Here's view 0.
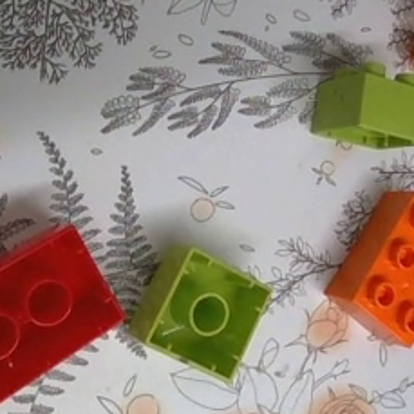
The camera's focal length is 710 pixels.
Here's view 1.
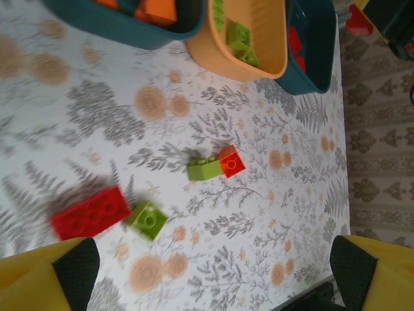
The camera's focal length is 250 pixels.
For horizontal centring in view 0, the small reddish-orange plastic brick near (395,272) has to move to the left.
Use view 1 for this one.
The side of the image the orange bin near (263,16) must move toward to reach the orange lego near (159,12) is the left.
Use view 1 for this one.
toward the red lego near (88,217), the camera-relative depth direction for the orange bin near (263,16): closer
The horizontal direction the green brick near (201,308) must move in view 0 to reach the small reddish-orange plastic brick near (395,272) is right.
